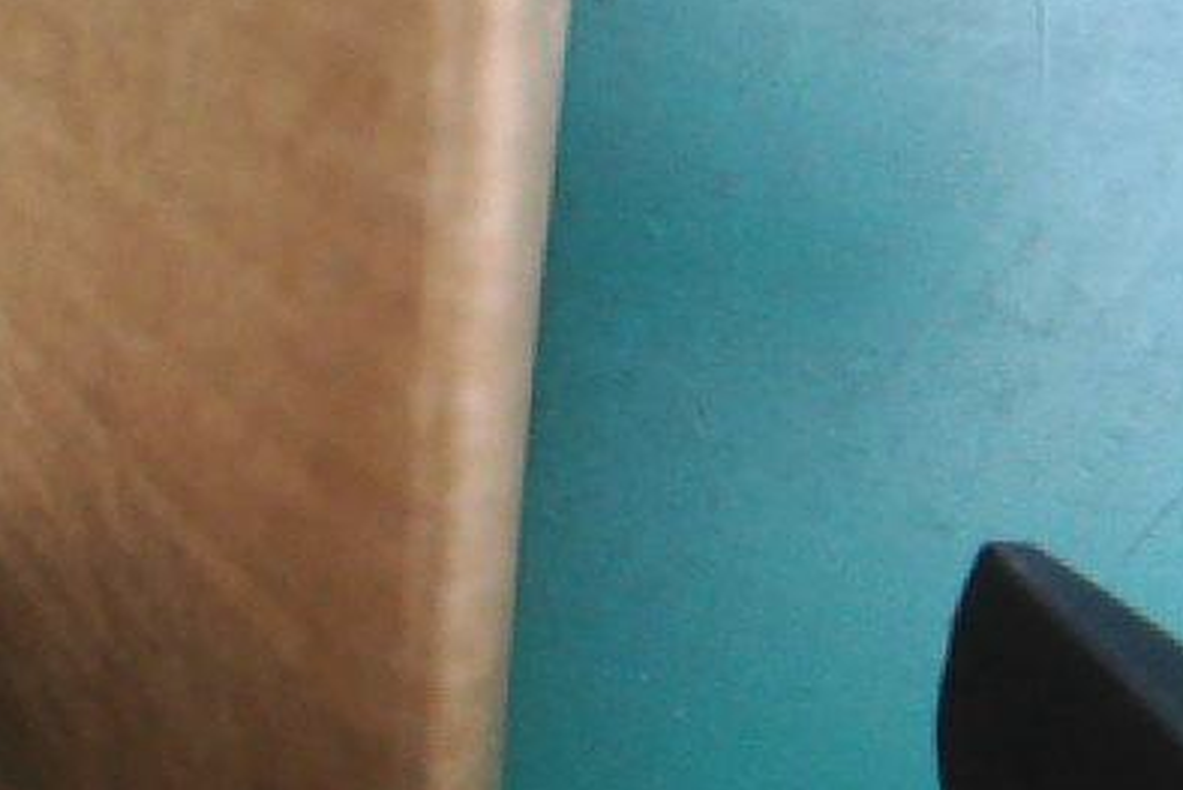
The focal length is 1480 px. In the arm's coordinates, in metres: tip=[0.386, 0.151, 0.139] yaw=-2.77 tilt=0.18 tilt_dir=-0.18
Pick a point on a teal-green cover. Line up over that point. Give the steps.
Teal-green cover: at (977, 124)
Going straight down, the gripper lands at: (438, 638)
Error right in the picture ≈ 0.050 m
Error up in the picture ≈ 0.034 m
Picture right, in the arm's axes = (cos(yaw), sin(yaw)) = (cos(-2.77), sin(-2.77)) = (-0.932, -0.363)
Picture up, in the arm's axes = (-sin(yaw), cos(yaw)) = (0.363, -0.932)
Move = error right × picture right + error up × picture up = 0.050 × (-0.932, -0.363) + 0.034 × (0.363, -0.932) = (-0.034, -0.050) m
Goal = tip + move = (0.386, 0.151) + (-0.034, -0.050) = (0.352, 0.101) m
Length of the move = √((-0.034)² + (-0.050)²) = 0.060 m
Lined up before the move (within 0.02 m)? 0.060 ≥ 0.02, so no
